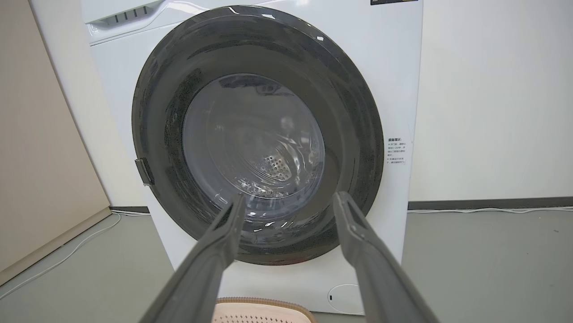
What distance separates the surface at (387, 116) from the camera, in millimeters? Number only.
374

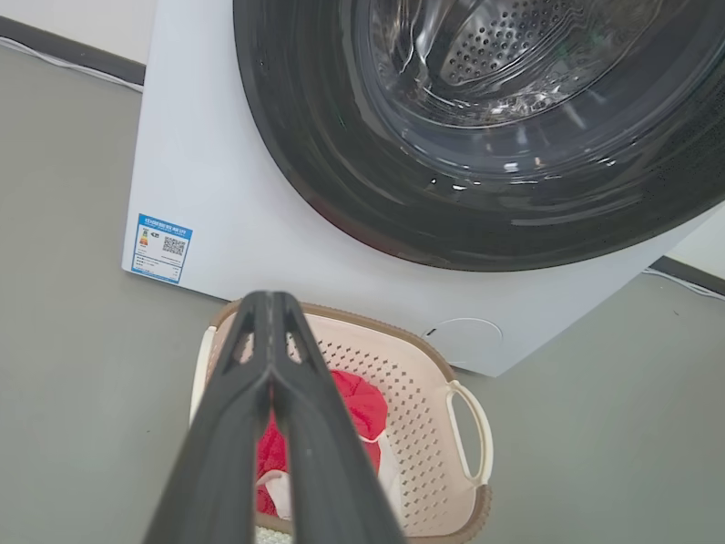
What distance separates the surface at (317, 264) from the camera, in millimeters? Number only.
588

